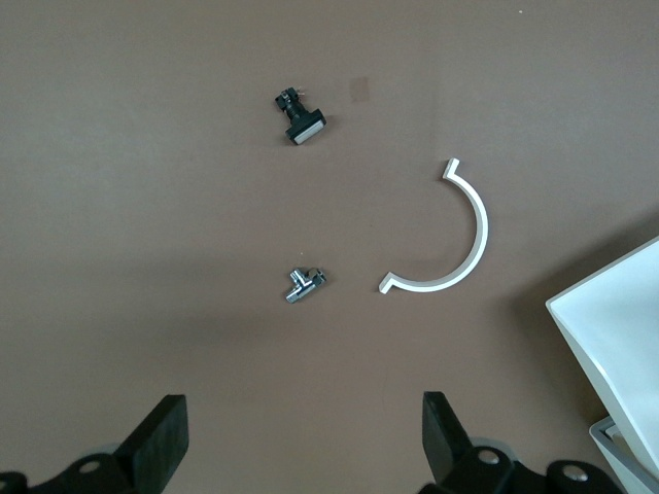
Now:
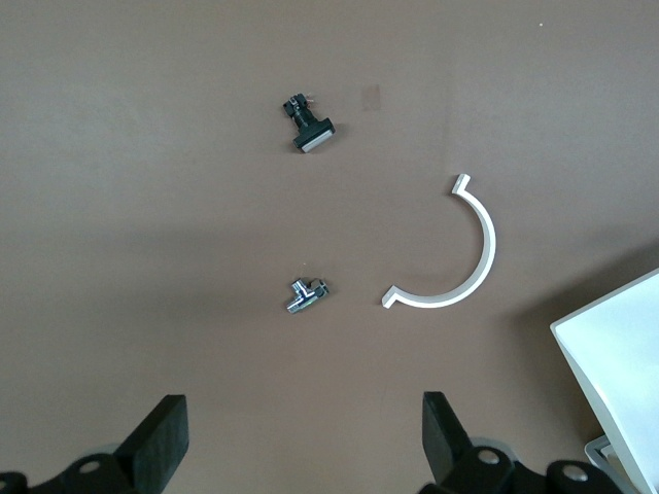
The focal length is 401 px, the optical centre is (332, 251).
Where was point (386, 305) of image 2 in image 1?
[383, 291]
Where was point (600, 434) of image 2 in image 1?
[604, 416]
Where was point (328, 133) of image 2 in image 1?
[319, 124]
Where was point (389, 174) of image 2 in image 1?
[381, 162]
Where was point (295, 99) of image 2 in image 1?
[286, 93]
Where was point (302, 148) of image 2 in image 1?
[294, 140]
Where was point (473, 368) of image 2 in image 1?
[472, 352]
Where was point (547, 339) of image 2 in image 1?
[543, 317]
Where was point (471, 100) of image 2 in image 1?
[456, 87]
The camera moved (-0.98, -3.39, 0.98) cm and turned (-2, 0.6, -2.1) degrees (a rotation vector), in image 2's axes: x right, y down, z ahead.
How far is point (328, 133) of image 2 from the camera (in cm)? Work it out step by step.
Same point in image 1: (319, 124)
Lens distortion: small
Corrected for the turn = (319, 124) rotated by (2, -0.6, 2.1) degrees = (320, 108)
Parallax in y = 108 - 133 = -25 px
Pixels from centre = 108 - 251 = -143 px
Depth = (focal length × move down - pixels from centre × move ahead) / parallax = (401 × (-3.39) - (-143) × 0.98) / (-25) = (-1359.39 - (-140.14)) / (-25) = -1219.25 / (-25) = 48.8 cm
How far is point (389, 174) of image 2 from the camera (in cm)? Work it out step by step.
Same point in image 1: (381, 162)
Lens distortion: small
Corrected for the turn = (381, 162) rotated by (2, -0.6, 2.1) degrees = (381, 149)
Parallax in y = 149 - 174 = -25 px
Pixels from centre = 149 - 251 = -102 px
Depth = (focal length × move down - pixels from centre × move ahead) / parallax = (401 × (-3.39) - (-102) × 0.98) / (-25) = (-1359.39 - (-99.96)) / (-25) = -1259.43 / (-25) = 50.4 cm
